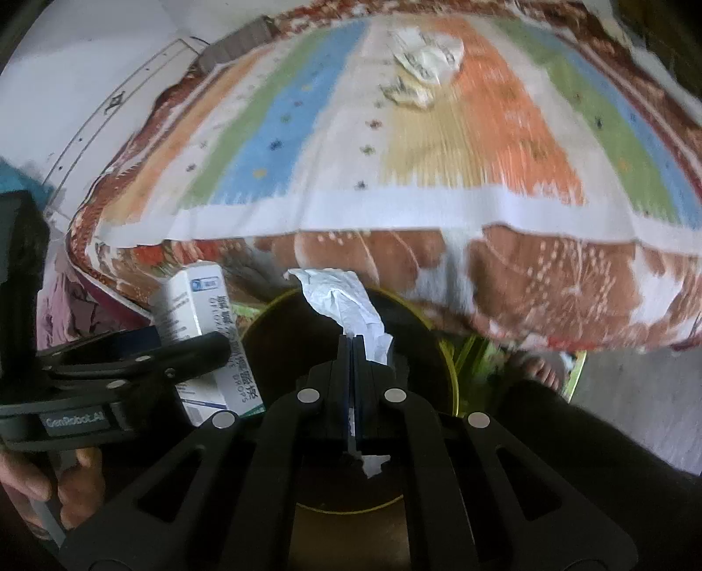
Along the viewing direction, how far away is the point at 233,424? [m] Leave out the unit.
0.064
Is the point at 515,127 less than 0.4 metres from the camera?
yes
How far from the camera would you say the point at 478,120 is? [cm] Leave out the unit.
26.1
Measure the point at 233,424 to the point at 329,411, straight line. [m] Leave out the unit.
0.030
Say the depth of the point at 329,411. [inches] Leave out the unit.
3.0
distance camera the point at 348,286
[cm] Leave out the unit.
15.9
